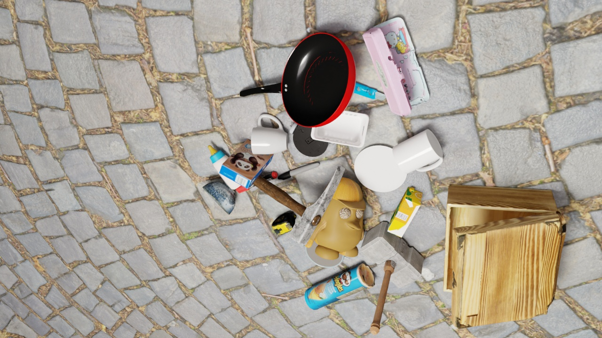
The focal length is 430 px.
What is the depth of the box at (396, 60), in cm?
94.8
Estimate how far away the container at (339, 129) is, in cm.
104.4
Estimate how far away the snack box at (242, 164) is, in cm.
114.7
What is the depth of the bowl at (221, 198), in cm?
128.3
